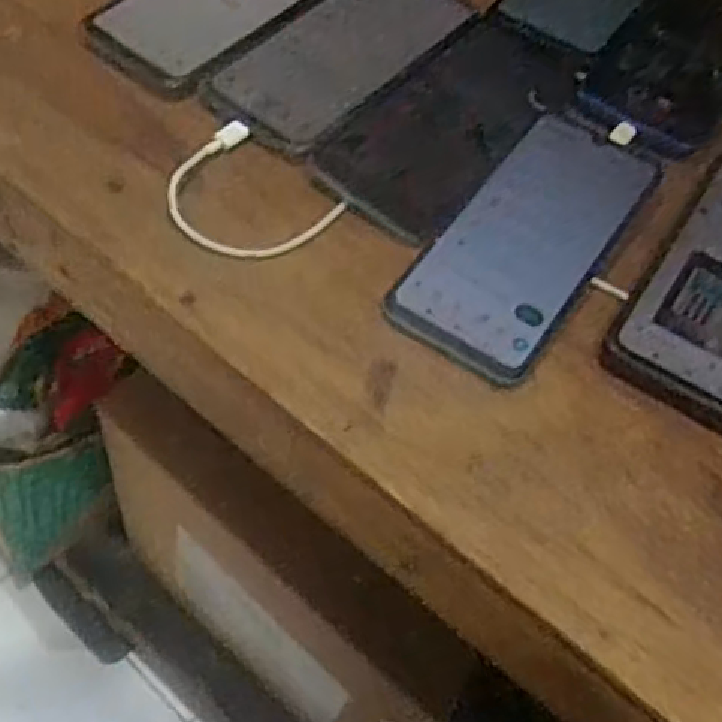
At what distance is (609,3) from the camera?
1.926ft

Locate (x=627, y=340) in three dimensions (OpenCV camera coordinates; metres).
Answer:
(0.125, -0.009, 0.440)

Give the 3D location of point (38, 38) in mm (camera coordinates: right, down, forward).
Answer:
(-190, -189, 541)

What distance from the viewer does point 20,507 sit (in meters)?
0.857

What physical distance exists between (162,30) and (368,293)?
0.694 ft

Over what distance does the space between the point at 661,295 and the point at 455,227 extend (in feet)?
0.345

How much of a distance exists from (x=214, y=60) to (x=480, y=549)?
12.41 inches

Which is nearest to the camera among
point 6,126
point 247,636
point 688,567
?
point 688,567

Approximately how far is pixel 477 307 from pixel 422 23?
220mm

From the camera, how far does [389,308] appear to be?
1.443ft

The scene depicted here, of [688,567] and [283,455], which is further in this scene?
[283,455]

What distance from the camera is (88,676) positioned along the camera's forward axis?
1.045 m

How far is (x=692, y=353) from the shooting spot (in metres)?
0.439

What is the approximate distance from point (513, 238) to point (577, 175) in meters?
0.063

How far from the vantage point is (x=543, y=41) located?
1.850 ft

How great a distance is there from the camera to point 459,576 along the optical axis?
0.389m

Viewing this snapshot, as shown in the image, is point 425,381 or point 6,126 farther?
point 6,126

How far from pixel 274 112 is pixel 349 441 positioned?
20.5 cm

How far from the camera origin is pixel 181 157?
1.593 ft

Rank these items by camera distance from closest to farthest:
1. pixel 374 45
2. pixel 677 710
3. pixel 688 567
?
pixel 677 710 < pixel 688 567 < pixel 374 45

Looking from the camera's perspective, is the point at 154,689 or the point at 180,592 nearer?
the point at 180,592

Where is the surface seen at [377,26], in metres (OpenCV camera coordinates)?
(0.009, -0.199, 0.558)

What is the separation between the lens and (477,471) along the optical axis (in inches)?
15.57
